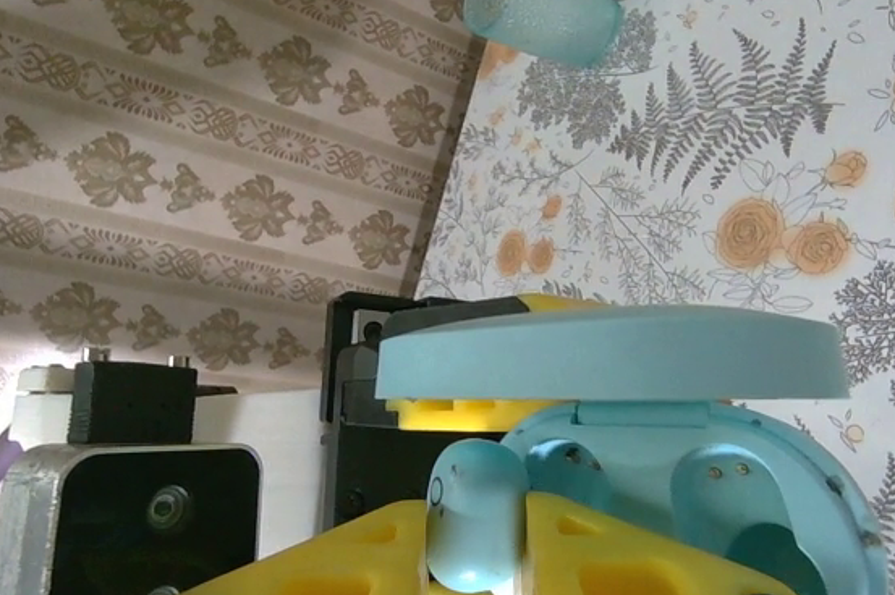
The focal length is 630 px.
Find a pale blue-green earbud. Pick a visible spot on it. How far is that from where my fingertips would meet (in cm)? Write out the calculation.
Where the fingertips would meet: at (475, 529), depth ≈ 9.3 cm
Pale blue-green earbud: at (479, 479), depth ≈ 8.7 cm
Forward = object depth − fingertip depth = 8.7 − 9.3 = -0.6 cm
Right of the fingertips ≈ 0.1 cm
Down from the fingertips ≈ -0.9 cm
Distance = √(forward² + right² + down²) = √((-0.6)² + 0.1² + (-0.9)²) = 1.1 cm
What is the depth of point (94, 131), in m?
0.557
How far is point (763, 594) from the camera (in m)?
0.063
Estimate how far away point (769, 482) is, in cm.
8.2
